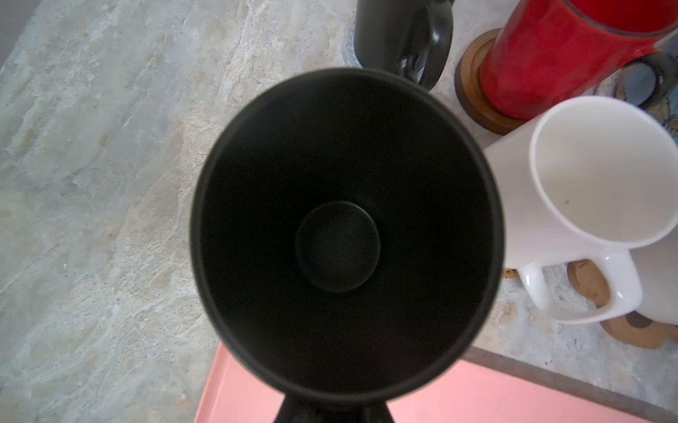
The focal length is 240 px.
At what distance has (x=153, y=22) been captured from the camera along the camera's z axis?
27.2cm

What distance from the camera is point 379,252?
0.153 m

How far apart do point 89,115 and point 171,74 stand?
92 millimetres

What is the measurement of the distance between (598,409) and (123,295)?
402 millimetres

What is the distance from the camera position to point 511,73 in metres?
0.199

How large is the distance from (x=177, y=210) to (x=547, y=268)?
34.2cm

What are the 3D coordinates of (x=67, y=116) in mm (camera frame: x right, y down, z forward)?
(-274, -107, 251)

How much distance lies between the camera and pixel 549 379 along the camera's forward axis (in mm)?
193

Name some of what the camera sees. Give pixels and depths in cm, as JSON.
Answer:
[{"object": "black mug", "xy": [345, 235], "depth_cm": 15.6}]

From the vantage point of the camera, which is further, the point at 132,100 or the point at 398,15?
the point at 132,100

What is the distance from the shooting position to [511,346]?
0.198 m

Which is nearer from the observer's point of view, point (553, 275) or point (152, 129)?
point (553, 275)

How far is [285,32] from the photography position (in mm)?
265

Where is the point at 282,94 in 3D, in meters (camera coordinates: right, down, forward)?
(-0.015, -0.040, 0.079)

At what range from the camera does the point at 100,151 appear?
9.53 inches

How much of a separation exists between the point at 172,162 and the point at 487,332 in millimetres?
326

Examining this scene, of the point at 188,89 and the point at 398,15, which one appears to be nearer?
the point at 398,15

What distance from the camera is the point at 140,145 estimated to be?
243mm
